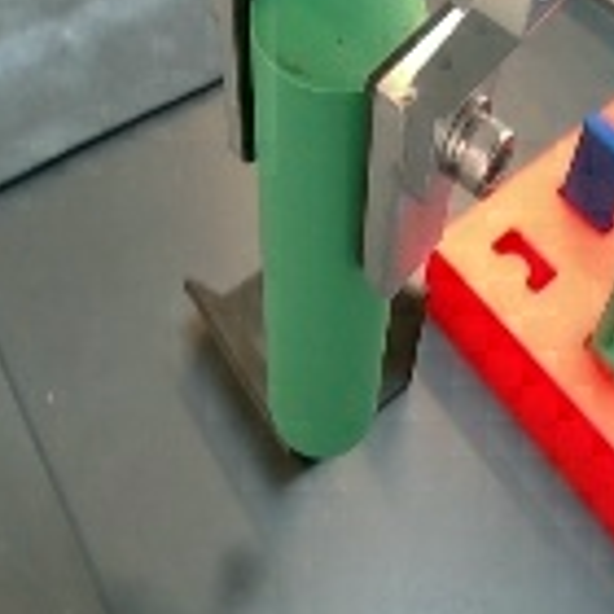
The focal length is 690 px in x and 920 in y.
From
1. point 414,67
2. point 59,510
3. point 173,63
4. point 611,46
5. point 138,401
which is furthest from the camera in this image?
point 611,46

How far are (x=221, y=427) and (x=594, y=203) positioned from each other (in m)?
0.282

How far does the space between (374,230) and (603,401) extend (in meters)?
0.333

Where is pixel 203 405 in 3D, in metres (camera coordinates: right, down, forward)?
(-0.069, 0.050, 0.458)

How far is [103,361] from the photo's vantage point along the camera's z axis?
47.1 centimetres

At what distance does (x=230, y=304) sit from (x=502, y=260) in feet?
0.622

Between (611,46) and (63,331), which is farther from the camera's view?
(611,46)

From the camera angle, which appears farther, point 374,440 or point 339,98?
point 374,440

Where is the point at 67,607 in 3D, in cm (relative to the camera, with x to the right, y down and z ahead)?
(-12.7, 12.0, 35.8)

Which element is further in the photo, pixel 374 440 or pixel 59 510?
pixel 374 440

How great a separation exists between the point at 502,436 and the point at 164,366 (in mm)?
231

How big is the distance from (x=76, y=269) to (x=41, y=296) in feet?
0.096

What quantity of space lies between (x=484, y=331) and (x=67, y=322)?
290 millimetres

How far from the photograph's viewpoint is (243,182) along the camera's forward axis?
1.860ft

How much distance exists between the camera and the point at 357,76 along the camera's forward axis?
0.116m

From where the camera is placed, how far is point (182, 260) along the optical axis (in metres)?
0.520

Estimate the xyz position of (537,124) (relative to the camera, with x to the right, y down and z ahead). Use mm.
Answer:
(209, -124, 622)

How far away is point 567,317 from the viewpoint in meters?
0.444

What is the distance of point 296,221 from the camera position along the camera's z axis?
0.137 metres

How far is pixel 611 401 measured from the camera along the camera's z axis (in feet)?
1.355

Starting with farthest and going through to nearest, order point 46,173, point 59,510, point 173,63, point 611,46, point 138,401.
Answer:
point 611,46
point 173,63
point 46,173
point 138,401
point 59,510

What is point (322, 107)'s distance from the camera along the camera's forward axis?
0.384 ft

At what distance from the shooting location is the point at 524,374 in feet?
1.447
